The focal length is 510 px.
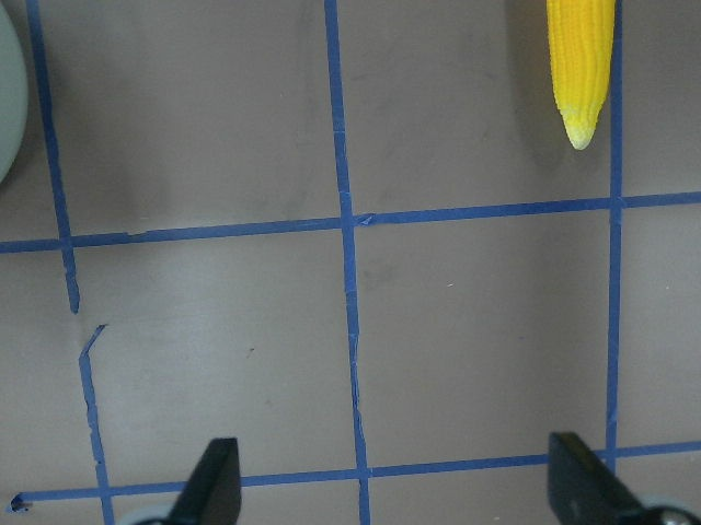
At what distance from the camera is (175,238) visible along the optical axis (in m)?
0.443

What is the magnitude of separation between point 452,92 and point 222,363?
31.2 centimetres

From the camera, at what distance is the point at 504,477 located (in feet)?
1.601

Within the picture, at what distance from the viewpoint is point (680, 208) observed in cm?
44.9

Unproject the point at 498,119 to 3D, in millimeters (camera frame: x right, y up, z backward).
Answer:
(125, 123, -433)

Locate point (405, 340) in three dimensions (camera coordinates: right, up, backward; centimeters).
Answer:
(4.9, -7.0, -46.3)

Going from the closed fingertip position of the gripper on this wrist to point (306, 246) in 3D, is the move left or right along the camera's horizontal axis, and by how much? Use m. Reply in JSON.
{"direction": "left", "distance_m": 0.052}

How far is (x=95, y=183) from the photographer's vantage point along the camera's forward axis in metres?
0.433

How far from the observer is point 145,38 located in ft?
1.362

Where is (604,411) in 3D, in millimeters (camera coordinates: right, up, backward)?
(239, -140, -480)

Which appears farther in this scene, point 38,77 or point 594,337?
point 594,337

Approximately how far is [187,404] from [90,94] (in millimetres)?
282

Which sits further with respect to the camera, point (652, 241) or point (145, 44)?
point (652, 241)

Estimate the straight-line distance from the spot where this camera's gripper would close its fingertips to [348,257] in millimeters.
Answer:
296

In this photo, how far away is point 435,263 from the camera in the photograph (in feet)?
1.483

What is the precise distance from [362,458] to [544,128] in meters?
0.342

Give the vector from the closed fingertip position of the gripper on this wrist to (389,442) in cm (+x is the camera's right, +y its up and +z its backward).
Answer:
(2.3, -11.0, -31.9)

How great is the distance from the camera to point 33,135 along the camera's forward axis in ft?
1.394

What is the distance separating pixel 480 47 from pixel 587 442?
1.233 feet

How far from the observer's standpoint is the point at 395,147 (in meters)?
0.435

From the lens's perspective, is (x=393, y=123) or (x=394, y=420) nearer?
(x=393, y=123)

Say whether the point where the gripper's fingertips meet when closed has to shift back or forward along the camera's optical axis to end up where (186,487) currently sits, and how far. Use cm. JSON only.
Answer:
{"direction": "back", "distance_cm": 4.1}

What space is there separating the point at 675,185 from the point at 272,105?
0.358 m

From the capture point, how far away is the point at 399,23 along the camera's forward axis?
0.418 metres

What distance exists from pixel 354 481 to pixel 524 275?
0.252m
